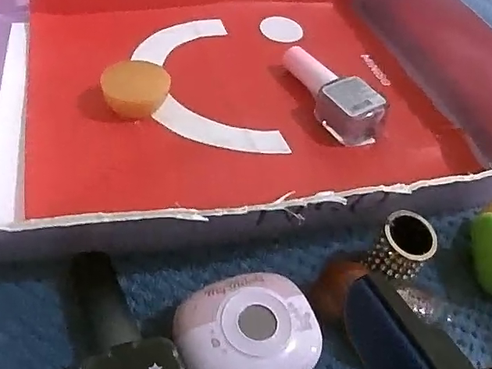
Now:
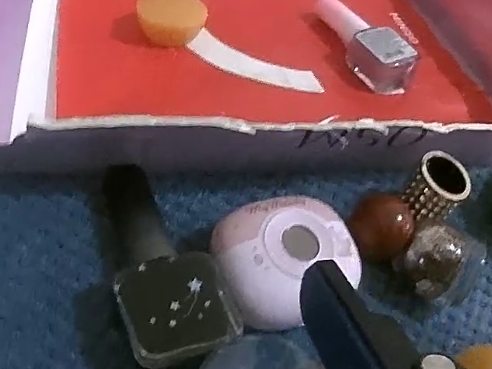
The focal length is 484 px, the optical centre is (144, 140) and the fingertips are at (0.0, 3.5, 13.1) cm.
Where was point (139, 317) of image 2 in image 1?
out of view
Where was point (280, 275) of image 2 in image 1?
[237, 356]
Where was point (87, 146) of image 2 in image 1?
[49, 240]
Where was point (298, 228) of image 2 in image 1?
[255, 307]
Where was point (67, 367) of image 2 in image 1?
out of view
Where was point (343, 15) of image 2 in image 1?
[310, 66]
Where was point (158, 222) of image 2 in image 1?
[123, 307]
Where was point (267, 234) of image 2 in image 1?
[224, 317]
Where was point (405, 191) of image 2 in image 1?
[371, 253]
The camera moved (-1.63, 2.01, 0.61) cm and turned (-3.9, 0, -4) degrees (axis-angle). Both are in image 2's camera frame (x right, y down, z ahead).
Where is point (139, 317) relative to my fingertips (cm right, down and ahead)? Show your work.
In image 1: out of view, so can't triangulate
Depth by eye ≈ 13.2 cm
Right of the camera ≈ -0.1 cm
Down from the camera ≈ 5.1 cm
From the fingertips = (right, down, depth) - fingertips = (-0.1, 5.1, 13.2) - (0.0, 3.5, 13.1) = (-0.1, 1.6, 0.1) cm
If I closed now, would that point be between the fingertips? maybe
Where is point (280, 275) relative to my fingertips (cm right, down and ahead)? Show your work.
In image 1: (237, 356)
Lens distortion: large, but it mostly cancels out here
With the camera's turn undone = (237, 356) rotated by (3.9, 0, 4) degrees = (221, 323)
Shift in x = 221 - 280 = -59 px
Pixels from centre = 221 - 144 = 77 px
Depth = (focal length * move right - pixels from centre * move ahead) / shift = (484 * (-1.63) - 77 * 0.61) / (-59) = (-788.92 - 46.97) / (-59) = -835.89 / (-59) = 14.2 cm
Right of the camera ≈ 4.2 cm
Down from the camera ≈ 4.2 cm
From the fingertips = (right, down, depth) - fingertips = (4.2, 4.2, 14.2) - (0.0, 3.5, 13.1) = (4.2, 0.7, 1.1) cm
If I closed now, would that point be between the fingertips? maybe
